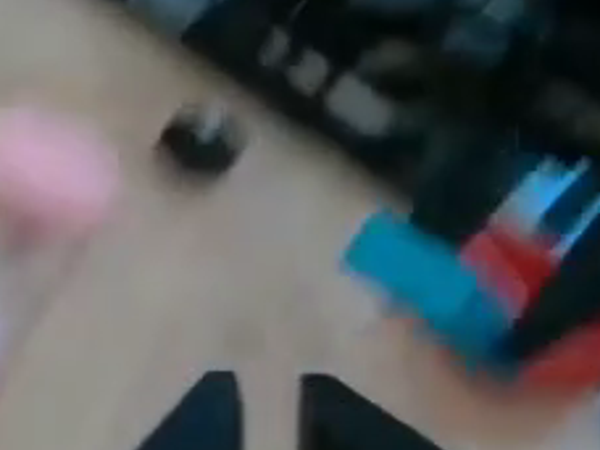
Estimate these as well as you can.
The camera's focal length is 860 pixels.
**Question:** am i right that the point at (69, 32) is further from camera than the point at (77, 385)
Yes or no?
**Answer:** Yes.

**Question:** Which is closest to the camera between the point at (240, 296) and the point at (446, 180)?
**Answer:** The point at (446, 180).

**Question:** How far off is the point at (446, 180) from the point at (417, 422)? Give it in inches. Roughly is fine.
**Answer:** 9 in.

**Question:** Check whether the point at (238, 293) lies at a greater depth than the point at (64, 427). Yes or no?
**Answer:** Yes.

